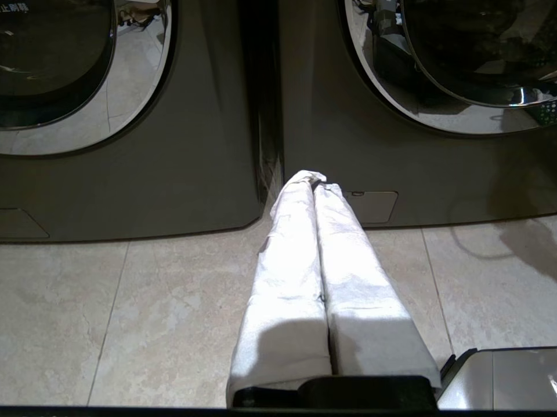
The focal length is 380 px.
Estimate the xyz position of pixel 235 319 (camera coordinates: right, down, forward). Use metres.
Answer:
(-0.086, 0.224, 0.750)

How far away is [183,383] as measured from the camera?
2.223 feet

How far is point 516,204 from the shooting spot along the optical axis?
799 mm

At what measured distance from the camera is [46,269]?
2.726 feet

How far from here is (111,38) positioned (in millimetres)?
467

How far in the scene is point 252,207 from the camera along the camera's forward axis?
827 mm

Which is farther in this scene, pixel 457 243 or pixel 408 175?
pixel 457 243

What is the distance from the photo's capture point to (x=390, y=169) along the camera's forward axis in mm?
687

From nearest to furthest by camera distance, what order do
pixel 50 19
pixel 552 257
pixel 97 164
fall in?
pixel 50 19
pixel 97 164
pixel 552 257

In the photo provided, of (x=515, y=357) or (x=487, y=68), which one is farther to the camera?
(x=487, y=68)

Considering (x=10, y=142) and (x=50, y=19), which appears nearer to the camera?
(x=50, y=19)

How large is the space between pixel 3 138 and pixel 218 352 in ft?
1.68

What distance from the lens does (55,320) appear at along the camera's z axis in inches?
29.80

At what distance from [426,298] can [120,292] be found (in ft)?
2.09

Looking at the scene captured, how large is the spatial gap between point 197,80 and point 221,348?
48.7 centimetres

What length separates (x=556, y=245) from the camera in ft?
2.68

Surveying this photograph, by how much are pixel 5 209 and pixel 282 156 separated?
0.56 m

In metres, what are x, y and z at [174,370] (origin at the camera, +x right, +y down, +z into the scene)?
(-0.194, 0.305, 0.692)

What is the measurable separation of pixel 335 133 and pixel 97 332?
0.60 meters

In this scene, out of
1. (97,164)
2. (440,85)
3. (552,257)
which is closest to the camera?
(440,85)

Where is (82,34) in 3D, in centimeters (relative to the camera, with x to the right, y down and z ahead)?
(-24.6, -21.9, 46.8)

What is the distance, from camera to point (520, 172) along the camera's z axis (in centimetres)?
71.1

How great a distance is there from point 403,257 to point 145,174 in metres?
0.56
